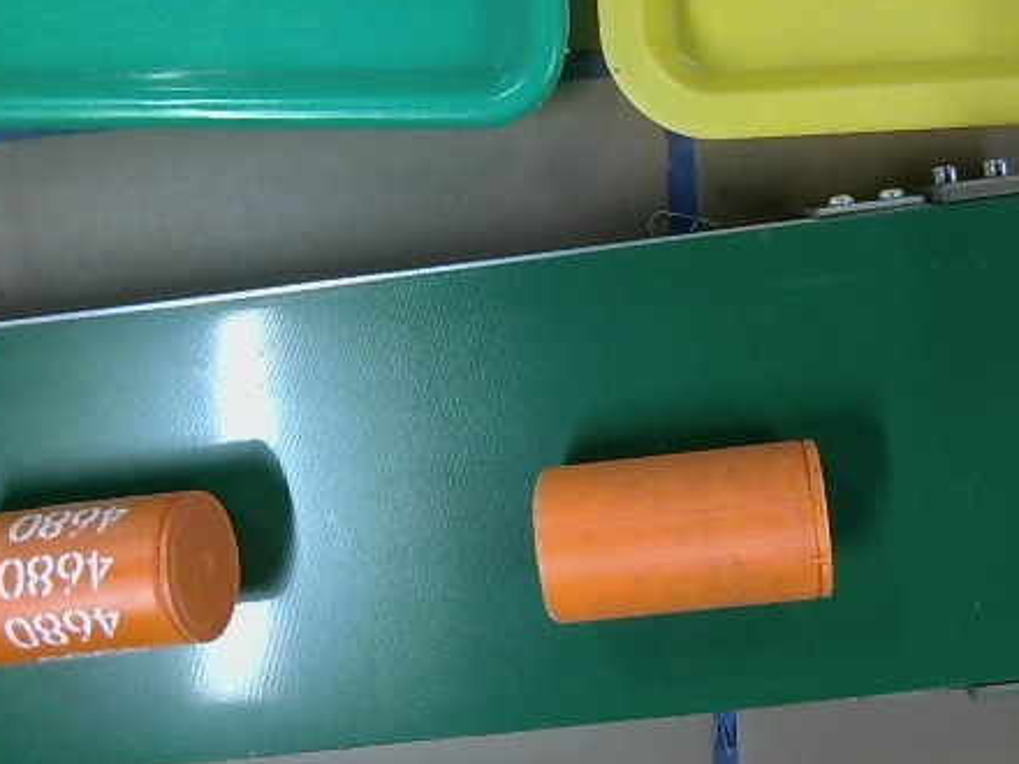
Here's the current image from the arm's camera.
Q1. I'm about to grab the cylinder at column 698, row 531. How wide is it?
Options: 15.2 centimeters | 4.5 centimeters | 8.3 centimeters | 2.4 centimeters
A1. 4.5 centimeters

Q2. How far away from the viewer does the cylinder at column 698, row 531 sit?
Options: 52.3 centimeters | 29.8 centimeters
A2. 29.8 centimeters

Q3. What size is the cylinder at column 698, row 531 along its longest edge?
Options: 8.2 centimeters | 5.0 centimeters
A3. 8.2 centimeters

